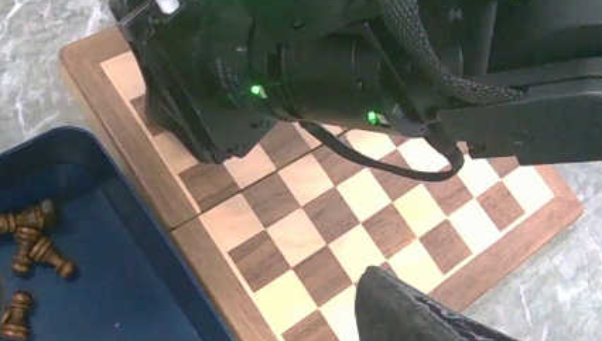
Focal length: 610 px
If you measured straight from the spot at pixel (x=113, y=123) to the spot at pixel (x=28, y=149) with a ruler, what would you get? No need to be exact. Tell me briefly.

Approximately 66 millimetres.

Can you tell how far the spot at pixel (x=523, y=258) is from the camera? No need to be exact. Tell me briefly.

Estimated at 462 millimetres.

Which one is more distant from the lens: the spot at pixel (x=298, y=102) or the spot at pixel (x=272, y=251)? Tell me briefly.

That's the spot at pixel (x=272, y=251).

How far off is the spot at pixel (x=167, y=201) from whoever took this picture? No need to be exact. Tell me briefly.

The spot at pixel (x=167, y=201) sits about 374 millimetres away.

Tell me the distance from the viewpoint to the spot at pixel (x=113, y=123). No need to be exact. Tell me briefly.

That's 380 millimetres.

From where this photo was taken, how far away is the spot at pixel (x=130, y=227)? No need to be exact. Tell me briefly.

Estimated at 370 millimetres.

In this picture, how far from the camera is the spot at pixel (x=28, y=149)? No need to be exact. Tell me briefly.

The camera is 326 millimetres from the spot at pixel (x=28, y=149).

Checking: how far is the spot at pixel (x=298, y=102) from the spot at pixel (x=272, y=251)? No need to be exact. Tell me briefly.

157 millimetres or so.

